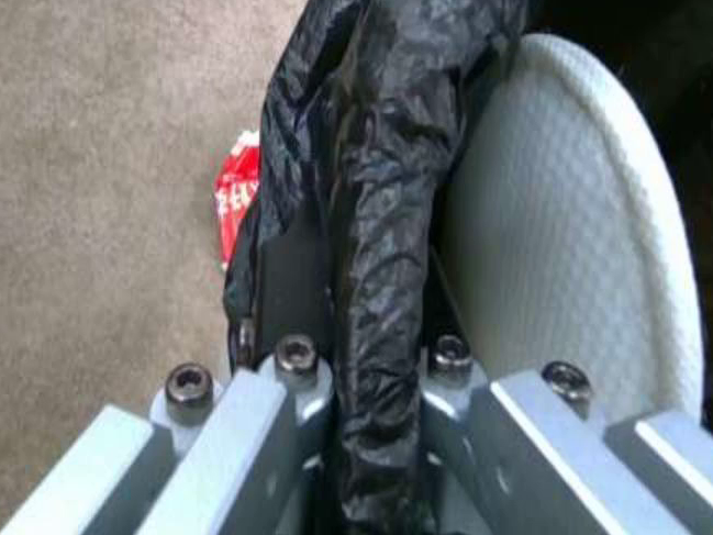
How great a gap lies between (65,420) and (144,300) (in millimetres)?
96

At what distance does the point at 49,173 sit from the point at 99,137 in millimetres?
53

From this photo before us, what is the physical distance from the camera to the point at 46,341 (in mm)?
406

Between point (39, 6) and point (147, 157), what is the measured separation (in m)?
0.178

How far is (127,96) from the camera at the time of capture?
51.5 centimetres

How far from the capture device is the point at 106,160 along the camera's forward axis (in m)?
0.482

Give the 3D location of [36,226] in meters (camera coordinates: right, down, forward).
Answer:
(-0.277, -0.026, 0.435)

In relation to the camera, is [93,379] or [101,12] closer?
[93,379]

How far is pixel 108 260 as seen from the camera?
449mm

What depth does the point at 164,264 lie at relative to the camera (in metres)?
0.467

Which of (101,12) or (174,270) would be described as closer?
(174,270)

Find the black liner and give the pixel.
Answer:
(388, 162)

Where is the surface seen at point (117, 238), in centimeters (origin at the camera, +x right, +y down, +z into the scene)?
(-21.4, -1.9, 45.9)

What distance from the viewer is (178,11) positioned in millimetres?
575

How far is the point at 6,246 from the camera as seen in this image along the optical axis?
41.8 centimetres

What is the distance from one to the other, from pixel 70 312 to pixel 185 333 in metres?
0.095

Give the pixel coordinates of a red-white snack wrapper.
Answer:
(236,201)

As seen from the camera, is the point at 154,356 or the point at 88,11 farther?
the point at 88,11

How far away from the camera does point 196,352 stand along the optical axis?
0.451 m
